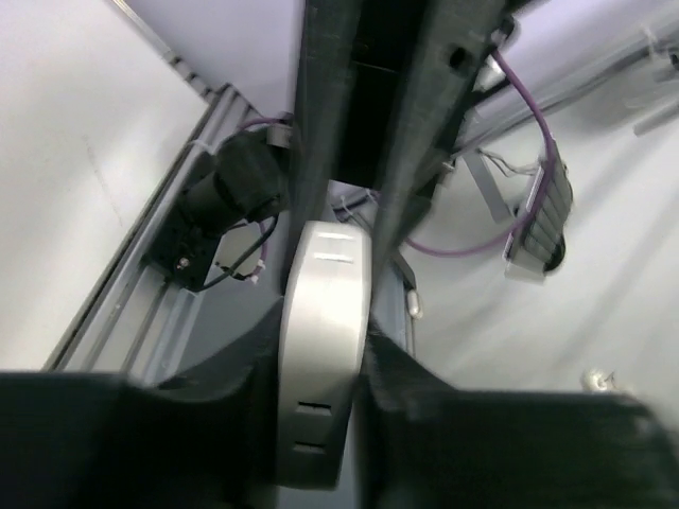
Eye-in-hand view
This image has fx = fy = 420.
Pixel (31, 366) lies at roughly 302 millimeters from the camera.
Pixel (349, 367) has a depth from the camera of 85 millimeters.
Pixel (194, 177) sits 508 millimeters from the camera.
